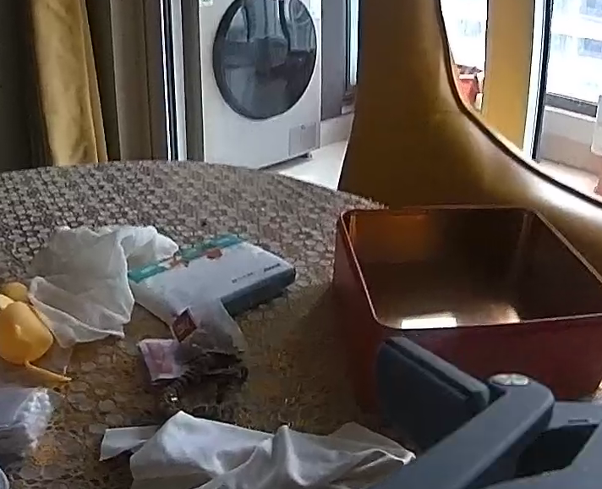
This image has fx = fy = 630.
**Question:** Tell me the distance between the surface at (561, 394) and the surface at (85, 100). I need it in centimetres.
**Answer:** I'd say 162.6 centimetres.

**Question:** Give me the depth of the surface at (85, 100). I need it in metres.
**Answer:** I'd say 1.713 metres.

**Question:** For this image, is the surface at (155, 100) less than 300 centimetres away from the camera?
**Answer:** Yes

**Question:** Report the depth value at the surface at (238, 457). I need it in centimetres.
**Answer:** The surface at (238, 457) sits about 32.1 centimetres away.

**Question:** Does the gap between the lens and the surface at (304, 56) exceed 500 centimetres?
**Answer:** No

